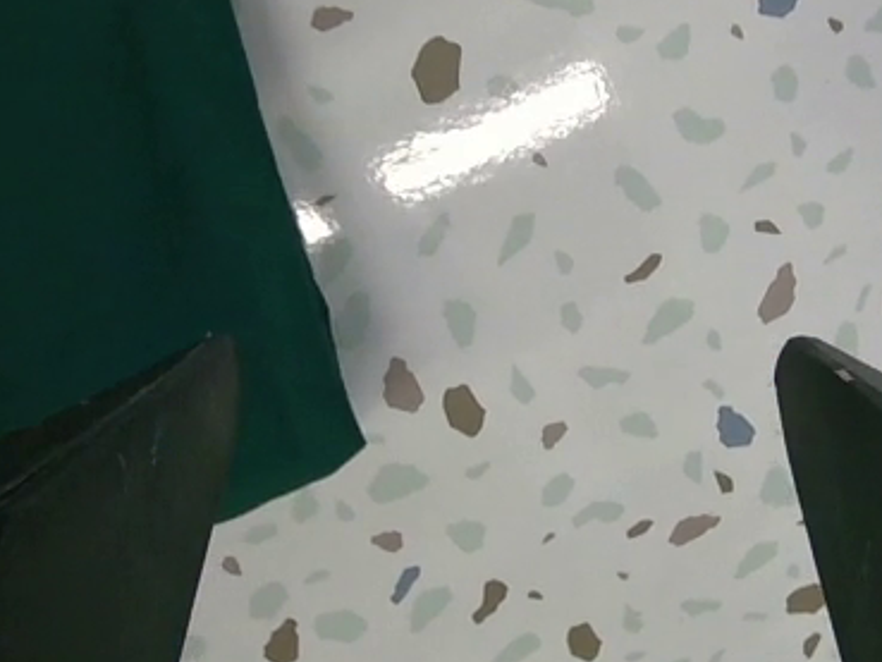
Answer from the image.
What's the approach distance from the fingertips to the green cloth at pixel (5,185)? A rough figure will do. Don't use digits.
Three inches.
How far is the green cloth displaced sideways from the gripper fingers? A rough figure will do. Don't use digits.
Left five inches.
